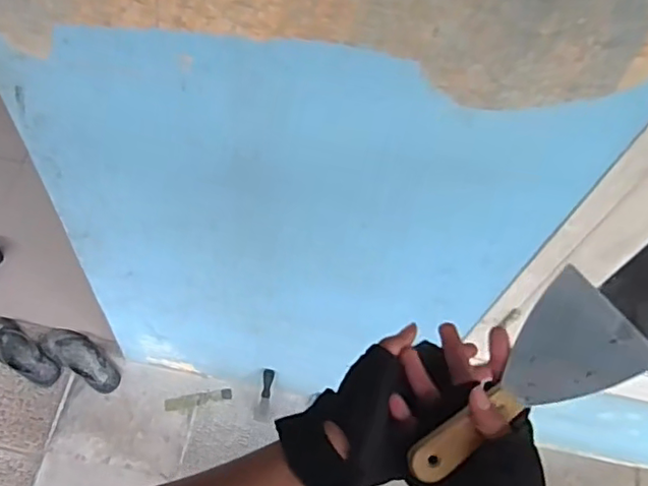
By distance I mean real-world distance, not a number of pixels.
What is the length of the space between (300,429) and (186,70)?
0.51 metres

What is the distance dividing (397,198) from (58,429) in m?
1.25

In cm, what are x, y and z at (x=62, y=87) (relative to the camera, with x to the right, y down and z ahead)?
(-37.6, -22.1, 83.2)

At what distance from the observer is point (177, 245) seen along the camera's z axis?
3.798 feet

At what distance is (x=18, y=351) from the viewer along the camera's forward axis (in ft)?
5.53

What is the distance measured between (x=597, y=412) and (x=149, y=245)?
44.47 inches

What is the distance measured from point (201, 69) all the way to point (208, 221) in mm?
362

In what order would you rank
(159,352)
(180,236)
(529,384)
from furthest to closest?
(159,352)
(180,236)
(529,384)

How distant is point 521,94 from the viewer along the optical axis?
2.494 feet

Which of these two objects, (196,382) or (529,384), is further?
(196,382)

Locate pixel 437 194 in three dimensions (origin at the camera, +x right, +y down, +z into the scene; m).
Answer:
(0.161, -0.065, 0.940)

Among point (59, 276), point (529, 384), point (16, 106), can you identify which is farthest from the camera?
point (59, 276)

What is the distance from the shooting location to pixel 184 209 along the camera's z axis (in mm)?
1063

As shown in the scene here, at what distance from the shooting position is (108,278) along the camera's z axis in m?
1.28

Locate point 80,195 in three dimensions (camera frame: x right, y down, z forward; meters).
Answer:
(-0.445, -0.087, 1.040)

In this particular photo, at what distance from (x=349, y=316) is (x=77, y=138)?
648 millimetres

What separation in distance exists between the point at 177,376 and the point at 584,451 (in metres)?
1.15

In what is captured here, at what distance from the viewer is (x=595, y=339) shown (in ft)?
1.54

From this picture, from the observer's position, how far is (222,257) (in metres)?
1.18

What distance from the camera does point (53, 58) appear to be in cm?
79.1

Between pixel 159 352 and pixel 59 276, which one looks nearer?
pixel 159 352

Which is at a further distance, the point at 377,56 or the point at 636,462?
the point at 636,462

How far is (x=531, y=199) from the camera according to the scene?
0.91 metres
